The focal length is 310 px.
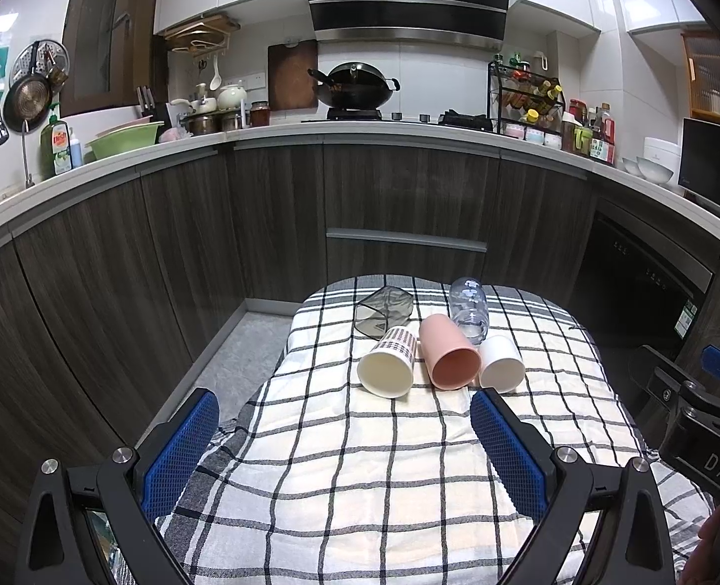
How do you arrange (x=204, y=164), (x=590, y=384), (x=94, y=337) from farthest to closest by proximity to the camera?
(x=204, y=164), (x=94, y=337), (x=590, y=384)

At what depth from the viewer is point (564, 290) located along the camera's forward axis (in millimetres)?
1060

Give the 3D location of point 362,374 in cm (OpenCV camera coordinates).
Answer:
(0.4, 10.8, 39.4)

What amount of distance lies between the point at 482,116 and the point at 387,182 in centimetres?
52.5

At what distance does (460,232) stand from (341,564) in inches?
40.63

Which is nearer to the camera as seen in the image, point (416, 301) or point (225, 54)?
point (416, 301)

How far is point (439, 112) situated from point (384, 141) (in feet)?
2.12

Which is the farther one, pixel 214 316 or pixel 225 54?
pixel 225 54

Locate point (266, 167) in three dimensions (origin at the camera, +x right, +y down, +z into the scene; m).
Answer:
(-0.335, -0.460, 1.020)

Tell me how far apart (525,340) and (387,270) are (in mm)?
712

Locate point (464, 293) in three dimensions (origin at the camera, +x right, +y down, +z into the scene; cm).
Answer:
(18.1, 0.1, 50.9)

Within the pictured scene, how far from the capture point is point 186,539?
192mm

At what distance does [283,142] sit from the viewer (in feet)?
3.15

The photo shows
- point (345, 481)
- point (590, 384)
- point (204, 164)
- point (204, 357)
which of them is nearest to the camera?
point (345, 481)

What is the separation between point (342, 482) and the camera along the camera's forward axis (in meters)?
0.28

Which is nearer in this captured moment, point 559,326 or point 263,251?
point 559,326

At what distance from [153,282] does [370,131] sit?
0.81 metres

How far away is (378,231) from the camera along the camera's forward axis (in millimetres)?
1091

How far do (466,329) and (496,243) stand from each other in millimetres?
682

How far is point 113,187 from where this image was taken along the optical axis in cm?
52.3

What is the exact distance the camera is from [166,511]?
56 mm

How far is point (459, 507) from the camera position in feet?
0.83

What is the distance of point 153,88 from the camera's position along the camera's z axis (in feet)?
3.58
